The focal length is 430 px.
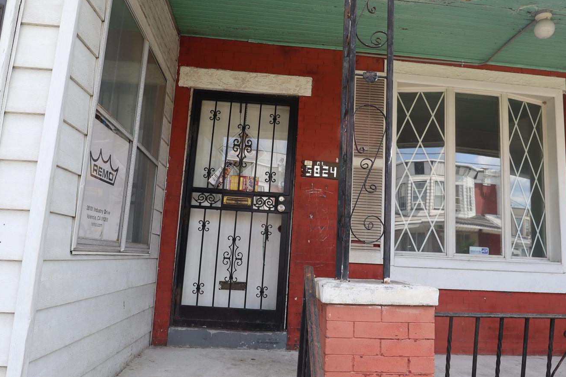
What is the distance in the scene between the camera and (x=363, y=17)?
13.4 feet

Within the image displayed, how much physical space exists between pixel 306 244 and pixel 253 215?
66cm

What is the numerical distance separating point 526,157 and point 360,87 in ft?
7.28

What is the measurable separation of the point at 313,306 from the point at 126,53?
91.5 inches

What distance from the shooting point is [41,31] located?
2321 millimetres

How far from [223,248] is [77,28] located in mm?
2807

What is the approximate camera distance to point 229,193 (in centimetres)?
466

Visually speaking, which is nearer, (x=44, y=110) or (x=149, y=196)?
(x=44, y=110)

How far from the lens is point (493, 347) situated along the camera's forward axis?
15.0 ft

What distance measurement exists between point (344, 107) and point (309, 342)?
127 cm

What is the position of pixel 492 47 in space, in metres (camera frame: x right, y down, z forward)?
(2.26, -1.52, 4.50)

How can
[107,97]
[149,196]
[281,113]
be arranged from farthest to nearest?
1. [281,113]
2. [149,196]
3. [107,97]

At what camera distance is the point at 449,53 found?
15.6 feet

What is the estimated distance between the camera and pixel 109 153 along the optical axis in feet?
9.66

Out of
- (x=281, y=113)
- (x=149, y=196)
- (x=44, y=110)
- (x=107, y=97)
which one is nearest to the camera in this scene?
(x=44, y=110)

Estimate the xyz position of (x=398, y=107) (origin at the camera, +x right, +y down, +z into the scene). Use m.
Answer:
(1.35, -0.95, 4.97)

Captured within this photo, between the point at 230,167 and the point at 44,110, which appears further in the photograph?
the point at 230,167

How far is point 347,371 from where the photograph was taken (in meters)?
1.93

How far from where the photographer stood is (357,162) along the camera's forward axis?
4578mm

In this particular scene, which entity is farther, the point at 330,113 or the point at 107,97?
the point at 330,113

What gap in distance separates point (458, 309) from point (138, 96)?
380 cm

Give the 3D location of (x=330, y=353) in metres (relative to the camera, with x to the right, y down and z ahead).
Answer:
(0.22, 0.74, 1.93)

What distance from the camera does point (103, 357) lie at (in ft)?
10.1
